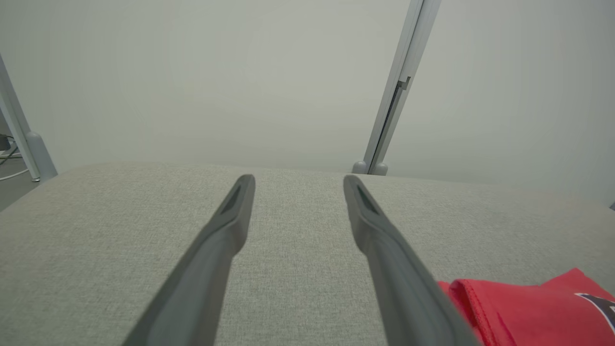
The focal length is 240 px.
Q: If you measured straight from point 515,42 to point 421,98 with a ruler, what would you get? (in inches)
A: Roughly 10 in.
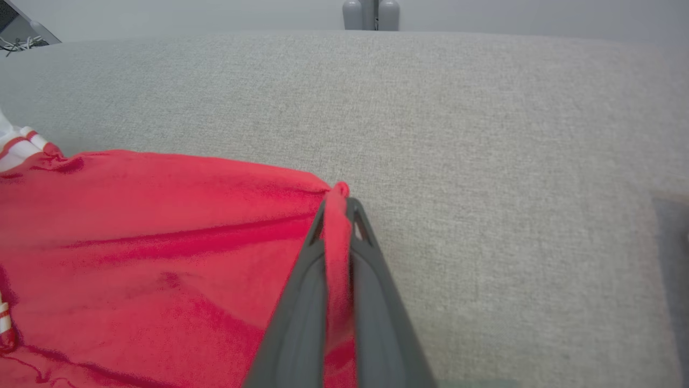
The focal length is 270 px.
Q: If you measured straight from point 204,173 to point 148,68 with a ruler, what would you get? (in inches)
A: Roughly 9 in.
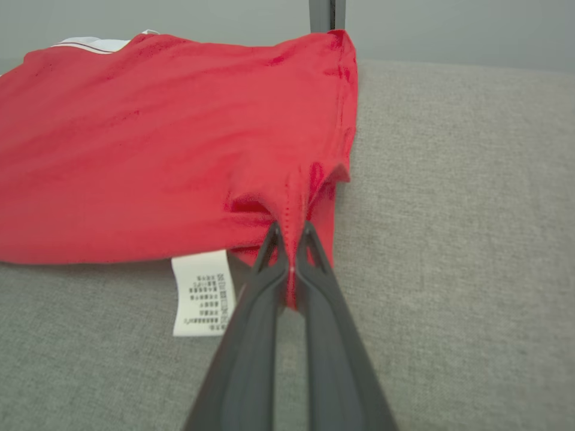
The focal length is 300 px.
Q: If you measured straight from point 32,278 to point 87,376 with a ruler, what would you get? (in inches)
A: Roughly 3 in.
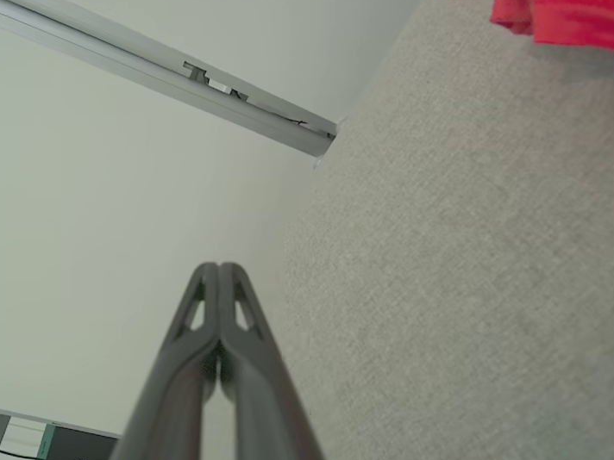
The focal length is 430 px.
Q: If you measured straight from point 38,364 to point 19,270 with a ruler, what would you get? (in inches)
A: Roughly 12 in.
